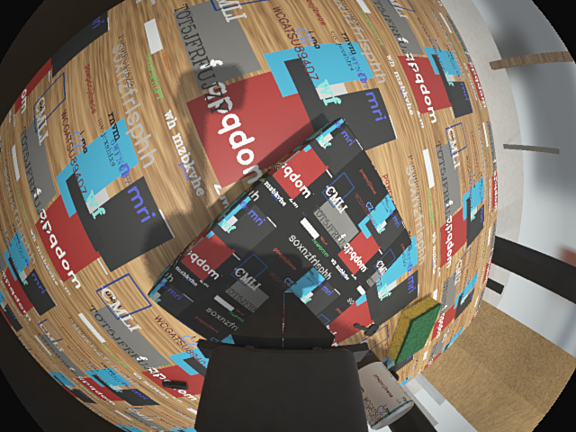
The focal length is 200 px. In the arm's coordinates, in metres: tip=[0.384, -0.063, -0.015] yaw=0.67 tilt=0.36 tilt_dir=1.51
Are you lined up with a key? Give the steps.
Key: at (367, 330)
Where the gripper would land: (279, 288)
Error right in the image ≈ 0.132 m
Error up in the image ≈ -0.116 m
Image right, in the arm's axes = (cos(yaw), sin(yaw)) = (cos(0.67), sin(0.67)) = (0.784, 0.621)
Image up, in the arm's axes = (-sin(yaw), cos(yaw)) = (-0.621, 0.784)
Move = error right * image right + error up * image up = 0.132 * (0.784, 0.621) + (-0.116) * (-0.621, 0.784) = (0.176, -0.009) m
Target = tip + move = (0.384, -0.063) + (0.176, -0.009) = (0.560, -0.072) m
Distance to move = sqrt(0.176^2 + (-0.009)^2) = 0.176 m
Lined up (within 0.02 m)? 0.176 >= 0.02, so no
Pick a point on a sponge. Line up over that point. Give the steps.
Sponge: at (413, 329)
Where the gripper would land: (279, 288)
Error right in the image ≈ 0.205 m
Error up in the image ≈ -0.124 m
Image right, in the arm's axes = (cos(yaw), sin(yaw)) = (cos(0.67), sin(0.67)) = (0.784, 0.621)
Image up, in the arm's axes = (-sin(yaw), cos(yaw)) = (-0.621, 0.784)
Move = error right * image right + error up * image up = 0.205 * (0.784, 0.621) + (-0.124) * (-0.621, 0.784) = (0.238, 0.030) m
Target = tip + move = (0.384, -0.063) + (0.238, 0.030) = (0.622, -0.033) m
Distance to move = sqrt(0.238^2 + 0.030^2) = 0.240 m
Lined up before moving (within 0.02 m)? 0.240 >= 0.02, so no
